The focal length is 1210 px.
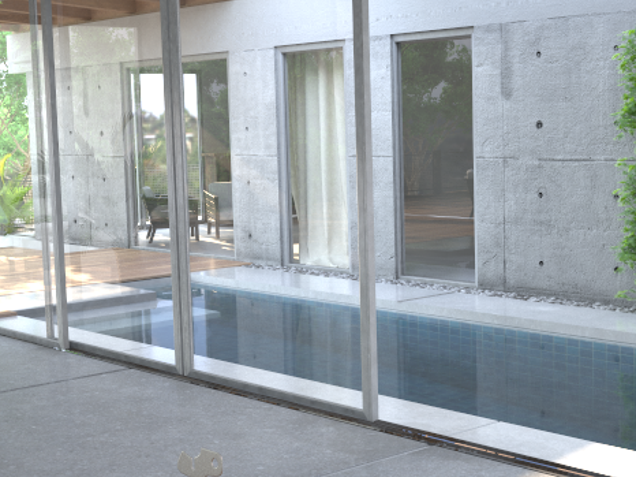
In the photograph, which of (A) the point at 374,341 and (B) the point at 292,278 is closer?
(A) the point at 374,341

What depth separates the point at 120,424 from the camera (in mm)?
6845

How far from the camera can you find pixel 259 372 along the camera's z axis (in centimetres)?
747

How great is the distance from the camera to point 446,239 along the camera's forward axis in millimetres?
11925

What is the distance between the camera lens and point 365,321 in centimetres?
669

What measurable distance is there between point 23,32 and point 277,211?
3.15 metres

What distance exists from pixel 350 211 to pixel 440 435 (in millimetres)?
1319

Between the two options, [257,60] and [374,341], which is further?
[257,60]

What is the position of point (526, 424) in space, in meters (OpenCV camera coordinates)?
(1.17, 1.05, 6.84)

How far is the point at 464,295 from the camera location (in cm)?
1120

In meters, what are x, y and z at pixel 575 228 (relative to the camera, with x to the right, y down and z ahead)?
(2.26, -0.08, 10.65)

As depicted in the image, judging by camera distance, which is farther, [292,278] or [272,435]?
[292,278]

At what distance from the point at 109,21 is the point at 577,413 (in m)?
4.12

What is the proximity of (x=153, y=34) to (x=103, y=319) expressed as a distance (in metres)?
2.16

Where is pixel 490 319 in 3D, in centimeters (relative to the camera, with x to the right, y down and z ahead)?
(145, 68, 1018)

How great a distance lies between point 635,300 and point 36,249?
16.3 feet

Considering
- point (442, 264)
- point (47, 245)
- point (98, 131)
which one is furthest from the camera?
point (442, 264)

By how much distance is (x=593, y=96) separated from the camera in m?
10.4

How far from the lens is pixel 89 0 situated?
28.2ft

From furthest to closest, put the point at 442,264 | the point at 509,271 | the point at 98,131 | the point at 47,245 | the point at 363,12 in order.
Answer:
the point at 442,264 > the point at 509,271 > the point at 47,245 > the point at 98,131 > the point at 363,12

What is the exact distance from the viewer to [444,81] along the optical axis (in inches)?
463

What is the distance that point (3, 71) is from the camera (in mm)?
9494

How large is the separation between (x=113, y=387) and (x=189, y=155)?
158 centimetres
